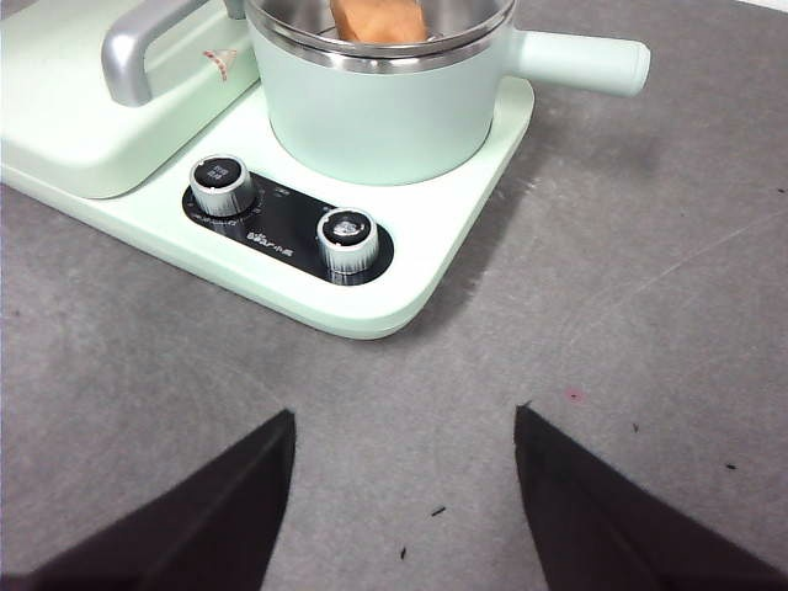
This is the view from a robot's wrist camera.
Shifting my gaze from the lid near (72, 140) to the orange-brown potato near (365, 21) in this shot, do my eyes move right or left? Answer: right
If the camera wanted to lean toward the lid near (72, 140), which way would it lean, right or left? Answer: left
